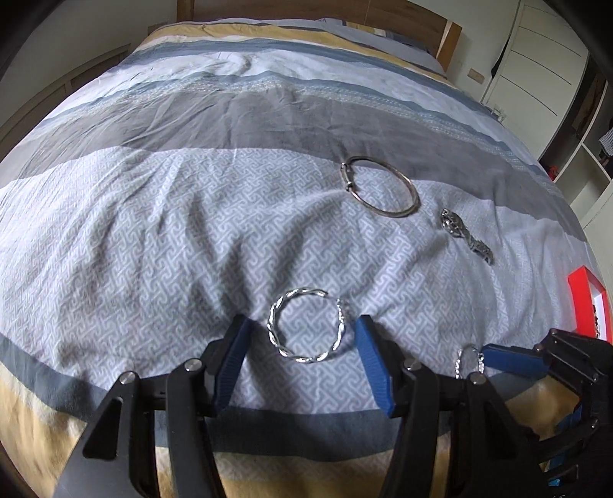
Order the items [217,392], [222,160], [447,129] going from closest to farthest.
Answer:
[217,392] → [222,160] → [447,129]

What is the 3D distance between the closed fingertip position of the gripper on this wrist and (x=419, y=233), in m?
0.099

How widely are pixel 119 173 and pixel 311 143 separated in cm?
16.1

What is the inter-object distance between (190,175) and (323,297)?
0.392 ft

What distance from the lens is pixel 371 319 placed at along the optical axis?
0.349 feet

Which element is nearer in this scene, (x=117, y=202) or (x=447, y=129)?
(x=117, y=202)

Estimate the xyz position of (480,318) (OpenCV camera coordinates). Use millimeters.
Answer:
(123, 42, 125)

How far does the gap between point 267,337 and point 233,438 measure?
0.165 feet

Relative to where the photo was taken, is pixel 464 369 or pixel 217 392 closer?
pixel 217 392

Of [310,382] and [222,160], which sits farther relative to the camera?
[222,160]

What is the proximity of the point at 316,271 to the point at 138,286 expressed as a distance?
0.310 feet

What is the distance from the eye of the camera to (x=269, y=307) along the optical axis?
10.8cm

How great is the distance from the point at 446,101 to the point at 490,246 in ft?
1.800

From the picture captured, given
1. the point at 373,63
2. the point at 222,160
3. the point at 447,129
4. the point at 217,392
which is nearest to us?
the point at 217,392

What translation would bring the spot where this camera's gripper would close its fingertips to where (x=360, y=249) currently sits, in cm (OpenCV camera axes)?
(3.3, -4.0, 0.4)

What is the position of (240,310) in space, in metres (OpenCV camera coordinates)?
(-0.029, 0.024, 0.104)

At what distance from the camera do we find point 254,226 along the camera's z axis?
0.420ft

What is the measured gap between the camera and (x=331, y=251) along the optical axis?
0.426 ft

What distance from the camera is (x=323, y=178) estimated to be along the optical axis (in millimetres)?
163

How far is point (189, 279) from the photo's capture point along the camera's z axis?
0.347 ft

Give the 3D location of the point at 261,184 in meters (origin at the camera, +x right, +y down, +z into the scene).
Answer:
(-0.027, -0.048, 0.148)

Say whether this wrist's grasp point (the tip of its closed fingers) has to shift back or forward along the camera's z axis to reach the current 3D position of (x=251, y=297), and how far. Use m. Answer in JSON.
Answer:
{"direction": "back", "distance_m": 0.022}

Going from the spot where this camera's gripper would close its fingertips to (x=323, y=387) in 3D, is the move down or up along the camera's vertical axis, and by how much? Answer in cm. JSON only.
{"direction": "down", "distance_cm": 2.3}

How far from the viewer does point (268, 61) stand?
0.369 metres

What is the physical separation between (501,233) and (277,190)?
23.0 cm

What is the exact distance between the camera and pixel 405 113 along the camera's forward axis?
28.8 cm

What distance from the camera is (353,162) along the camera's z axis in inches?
7.23
